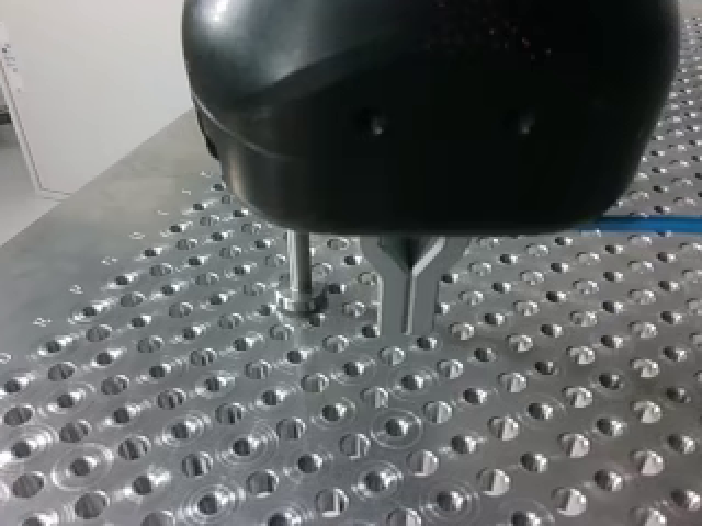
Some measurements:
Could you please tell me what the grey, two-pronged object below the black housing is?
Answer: It looks like a pair of gripper fingers.
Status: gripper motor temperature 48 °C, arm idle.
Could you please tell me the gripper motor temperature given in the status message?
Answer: The gripper motor temperature is 48 °C.
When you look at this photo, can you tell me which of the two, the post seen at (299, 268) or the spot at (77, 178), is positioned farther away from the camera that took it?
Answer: spot at (77, 178)
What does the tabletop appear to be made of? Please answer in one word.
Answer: Metal
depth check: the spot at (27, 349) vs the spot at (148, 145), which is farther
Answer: spot at (148, 145)
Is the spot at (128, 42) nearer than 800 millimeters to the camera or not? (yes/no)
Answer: No.
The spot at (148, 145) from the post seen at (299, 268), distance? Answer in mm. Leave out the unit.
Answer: 166
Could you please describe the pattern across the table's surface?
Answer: Rows of round holes
